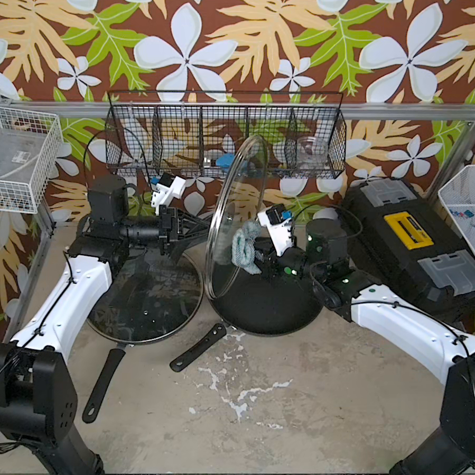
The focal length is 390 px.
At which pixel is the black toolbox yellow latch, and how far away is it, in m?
(427, 259), 0.904 m
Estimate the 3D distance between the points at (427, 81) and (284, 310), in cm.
64.4
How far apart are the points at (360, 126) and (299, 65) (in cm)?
24.1
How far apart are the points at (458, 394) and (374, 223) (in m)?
0.63
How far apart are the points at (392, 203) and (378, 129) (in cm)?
19.9
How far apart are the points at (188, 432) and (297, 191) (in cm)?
74.3
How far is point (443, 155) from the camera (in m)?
1.08
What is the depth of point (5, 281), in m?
1.03
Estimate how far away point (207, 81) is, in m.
0.91
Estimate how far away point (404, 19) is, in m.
0.81
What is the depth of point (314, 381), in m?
0.92
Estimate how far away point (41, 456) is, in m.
0.54
